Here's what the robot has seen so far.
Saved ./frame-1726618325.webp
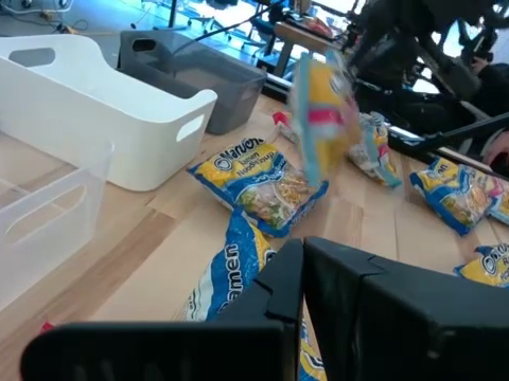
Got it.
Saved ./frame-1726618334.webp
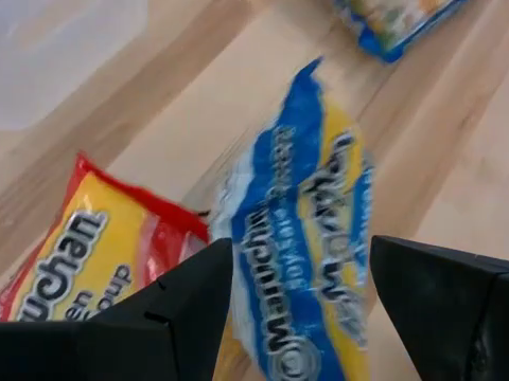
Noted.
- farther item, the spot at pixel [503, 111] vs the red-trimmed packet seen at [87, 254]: The spot at pixel [503, 111]
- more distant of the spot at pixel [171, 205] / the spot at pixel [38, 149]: The spot at pixel [38, 149]
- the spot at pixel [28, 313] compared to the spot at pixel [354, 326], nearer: The spot at pixel [354, 326]
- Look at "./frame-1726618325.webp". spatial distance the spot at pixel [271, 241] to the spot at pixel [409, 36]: 9.5 inches
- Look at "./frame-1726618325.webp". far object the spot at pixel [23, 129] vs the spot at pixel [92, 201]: The spot at pixel [23, 129]
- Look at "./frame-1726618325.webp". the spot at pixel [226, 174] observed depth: 14.1 inches
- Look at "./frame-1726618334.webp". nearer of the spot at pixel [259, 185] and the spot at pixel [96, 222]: The spot at pixel [259, 185]
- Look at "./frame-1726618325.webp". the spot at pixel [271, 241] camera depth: 13.4 inches
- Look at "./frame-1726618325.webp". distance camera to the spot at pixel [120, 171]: 13.0 inches
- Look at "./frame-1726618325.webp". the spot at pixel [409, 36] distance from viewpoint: 12.8 inches
